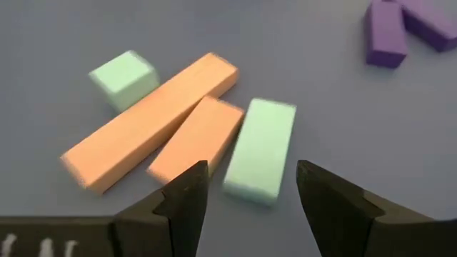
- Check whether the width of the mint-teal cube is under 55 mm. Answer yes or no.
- Yes
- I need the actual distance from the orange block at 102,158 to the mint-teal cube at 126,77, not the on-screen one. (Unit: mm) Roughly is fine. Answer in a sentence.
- In the real scene, the orange block at 102,158 and the mint-teal cube at 126,77 are separated by 52 mm, point to point.
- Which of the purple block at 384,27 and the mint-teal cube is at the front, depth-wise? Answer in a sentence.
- Of the two, the purple block at 384,27 and the mint-teal cube, the one nearest the camera is the mint-teal cube.
